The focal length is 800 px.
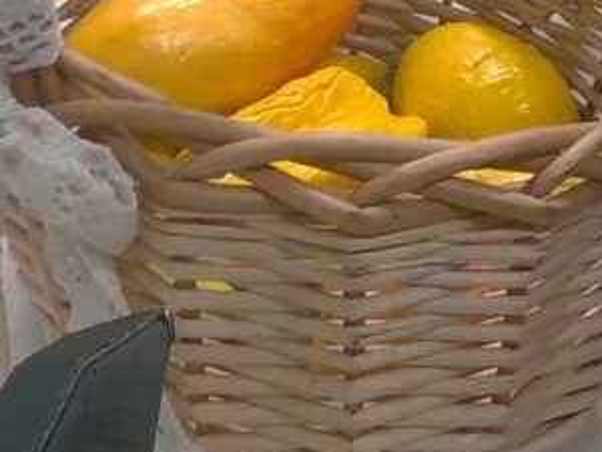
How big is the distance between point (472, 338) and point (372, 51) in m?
0.17

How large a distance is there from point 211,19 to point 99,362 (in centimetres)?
15.8

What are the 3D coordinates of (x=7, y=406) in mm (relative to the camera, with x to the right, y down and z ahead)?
(-26, 16, 71)

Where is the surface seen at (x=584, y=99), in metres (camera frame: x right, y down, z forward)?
(0.095, -0.042, 0.261)

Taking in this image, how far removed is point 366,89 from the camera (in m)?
0.25

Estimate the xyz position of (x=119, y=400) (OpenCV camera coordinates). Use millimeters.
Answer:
(-19, 18, 82)

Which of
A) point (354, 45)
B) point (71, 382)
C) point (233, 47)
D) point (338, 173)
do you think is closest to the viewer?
point (71, 382)

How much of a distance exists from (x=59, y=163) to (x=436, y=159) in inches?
2.59

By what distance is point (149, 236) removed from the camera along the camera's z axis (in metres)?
0.15

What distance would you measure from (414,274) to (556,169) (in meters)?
0.03

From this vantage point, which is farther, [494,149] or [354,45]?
[354,45]

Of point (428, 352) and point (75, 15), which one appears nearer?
point (428, 352)

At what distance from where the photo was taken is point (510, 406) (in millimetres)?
180

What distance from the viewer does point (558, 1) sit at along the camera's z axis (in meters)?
0.26

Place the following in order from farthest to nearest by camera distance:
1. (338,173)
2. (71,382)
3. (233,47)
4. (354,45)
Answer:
(354,45) > (233,47) > (338,173) > (71,382)

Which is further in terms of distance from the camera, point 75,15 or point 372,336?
point 75,15

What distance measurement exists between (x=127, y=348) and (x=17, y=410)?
0.058 ft

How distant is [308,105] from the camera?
0.757 ft

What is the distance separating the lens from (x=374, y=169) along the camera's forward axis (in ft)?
0.44

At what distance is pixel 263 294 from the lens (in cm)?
15.4

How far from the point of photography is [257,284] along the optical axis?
5.99 inches

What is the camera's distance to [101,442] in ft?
0.25

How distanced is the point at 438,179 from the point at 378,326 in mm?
37
